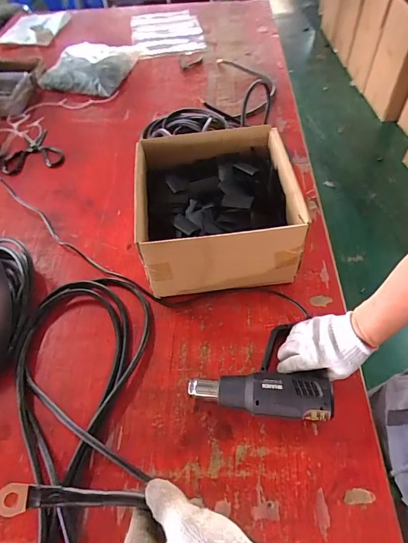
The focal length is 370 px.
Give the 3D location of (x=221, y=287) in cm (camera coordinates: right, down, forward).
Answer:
(3.7, 3.3, 76.0)

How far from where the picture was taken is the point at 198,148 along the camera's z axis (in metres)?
0.827

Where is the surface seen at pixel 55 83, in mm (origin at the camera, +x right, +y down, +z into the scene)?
(-479, -610, 1190)

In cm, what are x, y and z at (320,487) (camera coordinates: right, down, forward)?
(18.0, 33.4, 56.8)

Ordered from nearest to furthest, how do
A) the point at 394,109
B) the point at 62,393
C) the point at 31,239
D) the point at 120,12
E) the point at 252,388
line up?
the point at 252,388 → the point at 62,393 → the point at 31,239 → the point at 120,12 → the point at 394,109

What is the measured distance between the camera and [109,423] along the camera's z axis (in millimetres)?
633

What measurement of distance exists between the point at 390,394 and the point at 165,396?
1.276 ft

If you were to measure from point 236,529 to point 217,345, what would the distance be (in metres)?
0.419

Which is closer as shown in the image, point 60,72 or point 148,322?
point 148,322

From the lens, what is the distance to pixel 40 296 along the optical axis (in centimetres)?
78.4

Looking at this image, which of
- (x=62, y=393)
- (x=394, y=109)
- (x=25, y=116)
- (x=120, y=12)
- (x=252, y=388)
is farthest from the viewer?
(x=394, y=109)

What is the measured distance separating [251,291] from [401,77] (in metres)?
2.063

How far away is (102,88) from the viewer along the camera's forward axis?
115.4 centimetres

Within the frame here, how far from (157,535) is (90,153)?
1.026 meters

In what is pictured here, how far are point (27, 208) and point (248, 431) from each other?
73.7cm

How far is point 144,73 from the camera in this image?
1268 millimetres

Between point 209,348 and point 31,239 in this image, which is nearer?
point 209,348

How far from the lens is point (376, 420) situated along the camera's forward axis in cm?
62.3

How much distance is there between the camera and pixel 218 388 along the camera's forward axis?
608 mm

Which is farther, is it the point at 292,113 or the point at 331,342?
the point at 292,113

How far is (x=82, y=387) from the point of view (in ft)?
2.232

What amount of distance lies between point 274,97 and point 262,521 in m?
1.124

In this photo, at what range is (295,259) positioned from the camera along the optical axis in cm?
70.6
